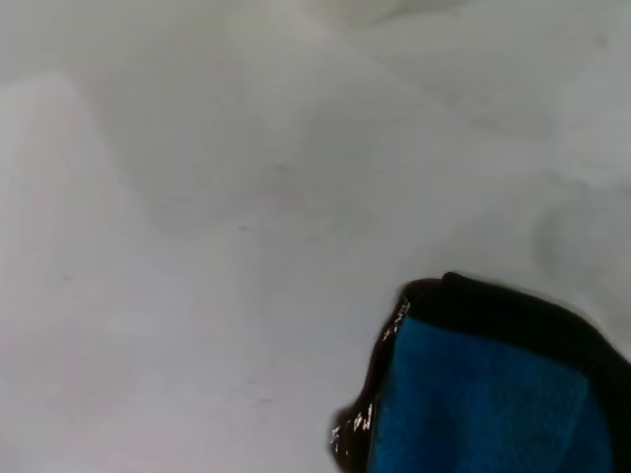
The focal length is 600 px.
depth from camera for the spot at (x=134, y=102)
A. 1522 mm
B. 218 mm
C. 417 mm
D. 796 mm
B
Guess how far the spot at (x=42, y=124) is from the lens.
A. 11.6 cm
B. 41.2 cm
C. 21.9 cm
C
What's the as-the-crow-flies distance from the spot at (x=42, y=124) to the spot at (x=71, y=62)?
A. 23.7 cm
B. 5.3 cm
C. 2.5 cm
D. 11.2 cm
C
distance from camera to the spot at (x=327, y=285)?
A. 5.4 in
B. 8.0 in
B
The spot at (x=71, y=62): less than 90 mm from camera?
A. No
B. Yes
A
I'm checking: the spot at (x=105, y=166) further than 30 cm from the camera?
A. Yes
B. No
B
